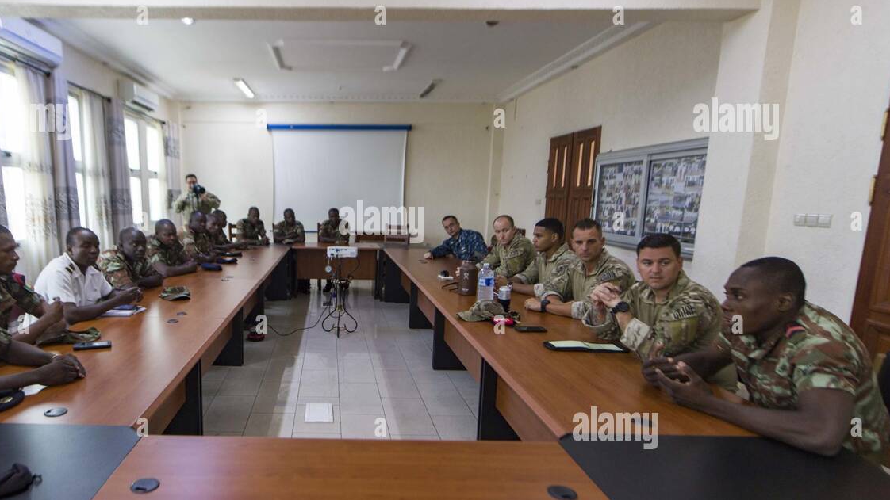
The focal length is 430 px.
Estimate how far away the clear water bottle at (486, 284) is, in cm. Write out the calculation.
Edges: (486, 262), (485, 301)
Physical size ≈ 24.8 cm
Size in the image = √((486 - 485)² + (301 - 262)²) = 39 px
Depth = focal length · physical size / size in the image = 430 · 24.8 / 39 = 273.4 cm
